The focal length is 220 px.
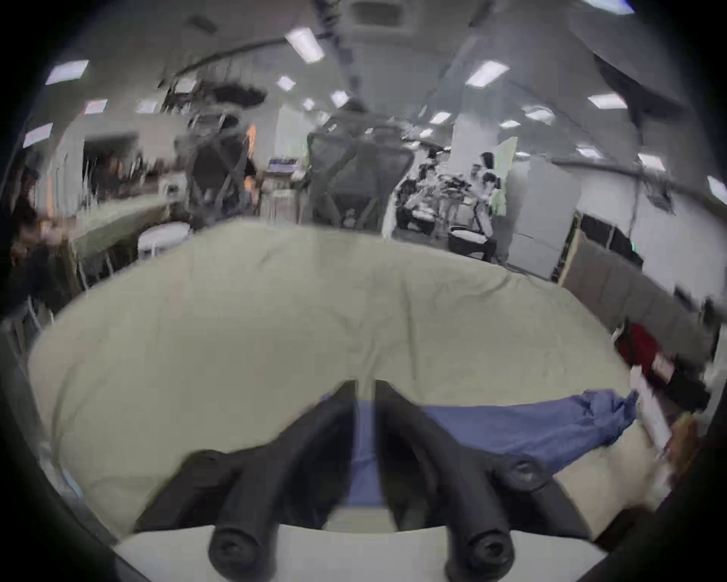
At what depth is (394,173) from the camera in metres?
0.923

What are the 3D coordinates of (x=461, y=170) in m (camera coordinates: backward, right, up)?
(-4.773, 2.577, 3.215)

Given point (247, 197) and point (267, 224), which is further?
point (247, 197)

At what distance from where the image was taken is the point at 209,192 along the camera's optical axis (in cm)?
99.6

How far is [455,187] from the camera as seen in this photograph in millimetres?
2797

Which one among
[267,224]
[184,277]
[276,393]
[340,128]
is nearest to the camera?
[276,393]

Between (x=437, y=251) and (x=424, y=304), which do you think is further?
(x=437, y=251)

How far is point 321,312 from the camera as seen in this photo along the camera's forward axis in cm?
41.3

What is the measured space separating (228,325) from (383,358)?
27.4 cm

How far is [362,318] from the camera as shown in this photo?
421 mm

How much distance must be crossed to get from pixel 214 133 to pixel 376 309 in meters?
1.245

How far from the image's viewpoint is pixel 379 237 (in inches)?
38.27

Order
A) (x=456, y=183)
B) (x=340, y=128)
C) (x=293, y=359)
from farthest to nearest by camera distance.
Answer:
(x=456, y=183) > (x=340, y=128) > (x=293, y=359)

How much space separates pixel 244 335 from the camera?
1.048ft

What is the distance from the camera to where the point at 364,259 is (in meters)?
0.697

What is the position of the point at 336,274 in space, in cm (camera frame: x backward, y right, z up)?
(-57.0, -7.5, 4.6)

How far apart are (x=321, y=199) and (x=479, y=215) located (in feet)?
8.260

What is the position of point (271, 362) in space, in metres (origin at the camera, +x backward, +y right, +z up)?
(-0.287, -0.135, -0.103)

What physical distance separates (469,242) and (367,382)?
2896 mm

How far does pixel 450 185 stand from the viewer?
9.525ft

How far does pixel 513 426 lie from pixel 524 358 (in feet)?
0.680

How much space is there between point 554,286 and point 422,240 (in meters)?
2.289

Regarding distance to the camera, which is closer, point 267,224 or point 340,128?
point 340,128
